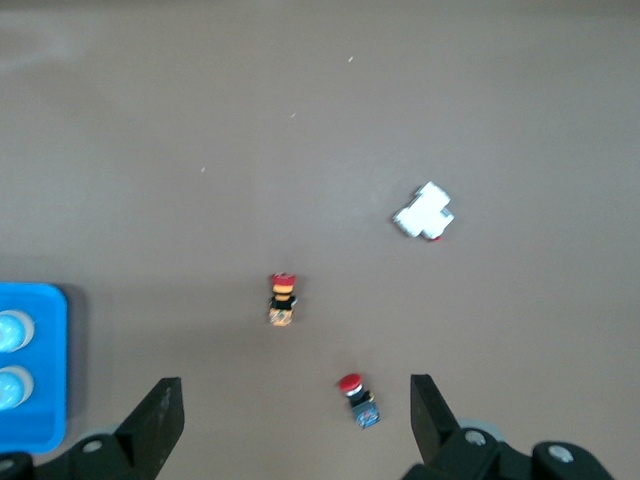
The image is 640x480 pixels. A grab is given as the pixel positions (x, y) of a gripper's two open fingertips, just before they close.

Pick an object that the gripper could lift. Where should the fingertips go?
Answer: [[404, 197], [443, 234]]

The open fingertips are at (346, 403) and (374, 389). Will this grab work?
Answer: Yes

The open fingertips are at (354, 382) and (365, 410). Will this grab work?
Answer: No

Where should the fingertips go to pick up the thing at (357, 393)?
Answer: [[343, 404], [376, 389]]

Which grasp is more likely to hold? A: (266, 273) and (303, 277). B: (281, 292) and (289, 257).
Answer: A

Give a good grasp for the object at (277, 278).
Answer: [[267, 296], [302, 300]]

